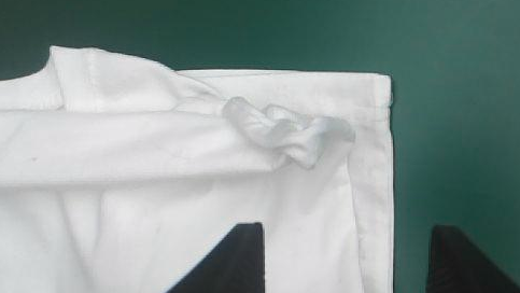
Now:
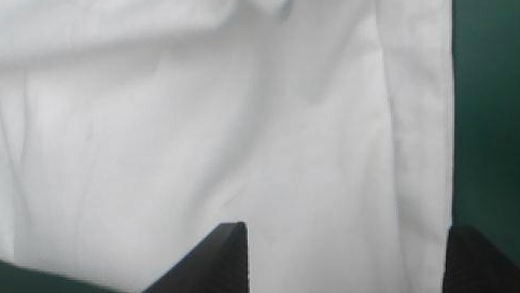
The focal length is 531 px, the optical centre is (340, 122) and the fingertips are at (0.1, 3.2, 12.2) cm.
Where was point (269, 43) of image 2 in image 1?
[282, 178]
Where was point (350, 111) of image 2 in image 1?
[329, 221]
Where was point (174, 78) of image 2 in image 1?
[221, 196]
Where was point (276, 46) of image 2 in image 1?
[283, 179]
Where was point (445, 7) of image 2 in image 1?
[389, 162]
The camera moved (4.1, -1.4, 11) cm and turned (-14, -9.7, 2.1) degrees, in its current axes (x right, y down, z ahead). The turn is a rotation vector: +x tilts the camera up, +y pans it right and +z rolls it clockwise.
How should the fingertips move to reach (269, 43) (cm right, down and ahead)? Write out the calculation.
Match in image 1: (282, 178)
Lens distortion: small
Without the rotation = (282, 178) rotated by (14, 9.7, -2.1) degrees = (372, 48)
Disparity in x = 372 − 269 = 103 px
Pixels from centre = 372 − 340 = 32 px
Depth = (focal length × move right − pixels from centre × move ahead) ÷ disparity = (531 × 4.1 − 32 × 11) ÷ 103 = (2177.1 − 352) ÷ 103 = 1825.1 ÷ 103 = 17.7 cm
Right of the camera = (x − centre x) × depth ÷ focal length = (269 − 340) × 17.7 ÷ 531 = -2.4 cm
Down from the camera = (y − centre y) × depth ÷ focal length = (43 − 122) × 17.7 ÷ 531 = -2.6 cm
Offset = (right, down, depth) − fingertips = (-2.4, -2.6, 17.7) − (0.1, 3.2, 12.2) = (-2.5, -5.8, 5.5) cm
Between the fingers? no
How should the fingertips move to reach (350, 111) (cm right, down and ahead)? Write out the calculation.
Match in image 1: (329, 221)
Lens distortion: small
Without the rotation = (329, 221) rotated by (14, 9.7, -2.1) degrees = (421, 89)
Disparity in x = 421 − 350 = 71 px
Pixels from centre = 421 − 340 = 81 px
Depth = (focal length × move right − pixels from centre × move ahead) ÷ disparity = (531 × 4.1 − 81 × 11) ÷ 71 = (2177.1 − 891) ÷ 71 = 1286.1 ÷ 71 = 18.1 cm
Right of the camera = (x − centre x) × depth ÷ focal length = (350 − 340) × 18.1 ÷ 531 = 0.3 cm
Down from the camera = (y − centre y) × depth ÷ focal length = (111 − 122) × 18.1 ÷ 531 = -0.4 cm
Offset = (right, down, depth) − fingertips = (0.3, -0.4, 18.1) − (0.1, 3.2, 12.2) = (0.2, -3.6, 5.9) cm
Between the fingers? no
